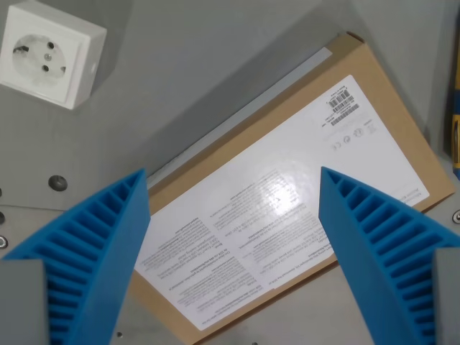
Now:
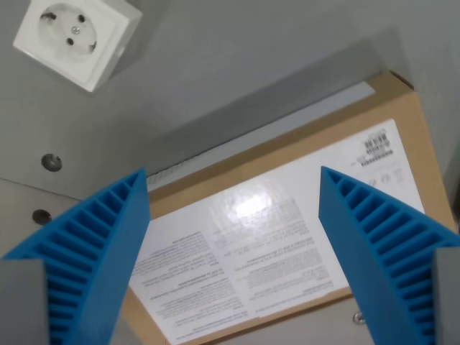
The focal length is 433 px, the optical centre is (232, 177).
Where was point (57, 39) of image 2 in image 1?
[34, 68]
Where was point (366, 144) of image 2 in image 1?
[331, 103]
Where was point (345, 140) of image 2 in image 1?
[310, 104]
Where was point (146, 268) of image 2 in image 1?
[157, 261]
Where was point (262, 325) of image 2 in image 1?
[278, 296]
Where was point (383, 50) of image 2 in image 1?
[334, 13]
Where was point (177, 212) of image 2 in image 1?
[173, 203]
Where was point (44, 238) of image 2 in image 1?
on the gripper
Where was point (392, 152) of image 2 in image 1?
[357, 106]
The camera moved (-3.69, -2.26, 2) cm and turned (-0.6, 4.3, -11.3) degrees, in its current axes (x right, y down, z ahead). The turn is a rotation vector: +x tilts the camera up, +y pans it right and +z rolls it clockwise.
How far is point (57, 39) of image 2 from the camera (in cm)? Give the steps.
Match in image 1: (34, 68)
Lens distortion: small
With the camera's turn undone = (34, 68) rotated by (0.6, -4.3, 11.3) degrees = (20, 18)
Shift in x = 20 - 57 = -37 px
Pixels from centre = 20 - 232 = -212 px
Depth = (focal length * move right - pixels from centre * move ahead) / shift = (433 * (-3.69) - (-212) * 2) / (-37) = (-1597.77 - (-424)) / (-37) = -1173.77 / (-37) = 31.7 cm
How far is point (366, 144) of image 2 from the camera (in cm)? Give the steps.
Match in image 1: (331, 103)
Lens distortion: small
With the camera's turn undone = (331, 103) rotated by (0.6, -4.3, 11.3) degrees = (310, 117)
Shift in x = 310 - 366 = -56 px
Pixels from centre = 310 - 232 = 78 px
Depth = (focal length * move right - pixels from centre * move ahead) / shift = (433 * (-3.69) - 78 * 2) / (-56) = (-1597.77 - 156) / (-56) = -1753.77 / (-56) = 31.3 cm
